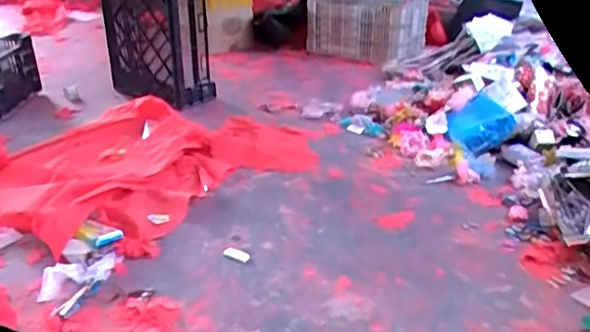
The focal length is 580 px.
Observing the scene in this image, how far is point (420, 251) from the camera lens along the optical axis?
135.2 cm

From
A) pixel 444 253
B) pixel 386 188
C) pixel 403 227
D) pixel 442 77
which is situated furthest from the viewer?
pixel 442 77

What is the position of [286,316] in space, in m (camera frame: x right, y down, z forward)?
(-0.018, 0.300, 1.159)

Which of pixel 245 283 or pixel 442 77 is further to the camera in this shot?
pixel 442 77

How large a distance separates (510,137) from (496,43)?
1.756ft

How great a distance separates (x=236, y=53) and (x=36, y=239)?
160.2cm

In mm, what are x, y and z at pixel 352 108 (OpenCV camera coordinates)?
(211, -215, 2154)

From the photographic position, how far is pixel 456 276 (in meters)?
1.264

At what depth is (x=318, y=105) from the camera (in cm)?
204.7

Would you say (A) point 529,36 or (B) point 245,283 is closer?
(B) point 245,283

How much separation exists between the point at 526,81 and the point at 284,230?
3.498 feet

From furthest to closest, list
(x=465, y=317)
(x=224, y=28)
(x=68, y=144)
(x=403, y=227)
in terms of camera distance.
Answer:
1. (x=224, y=28)
2. (x=68, y=144)
3. (x=403, y=227)
4. (x=465, y=317)

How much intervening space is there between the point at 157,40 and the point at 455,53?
1.118m

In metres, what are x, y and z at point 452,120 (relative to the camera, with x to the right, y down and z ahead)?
(0.488, -0.143, 1.807)

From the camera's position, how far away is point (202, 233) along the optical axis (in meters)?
1.399

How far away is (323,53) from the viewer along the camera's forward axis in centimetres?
270.2

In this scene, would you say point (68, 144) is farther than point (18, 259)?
Yes

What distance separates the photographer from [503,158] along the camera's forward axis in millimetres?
1683

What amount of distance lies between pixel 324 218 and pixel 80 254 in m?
0.610

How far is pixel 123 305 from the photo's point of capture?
1.196 m

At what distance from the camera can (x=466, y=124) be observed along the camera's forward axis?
178.3 cm

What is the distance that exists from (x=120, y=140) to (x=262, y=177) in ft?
1.864

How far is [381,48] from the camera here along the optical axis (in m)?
2.552
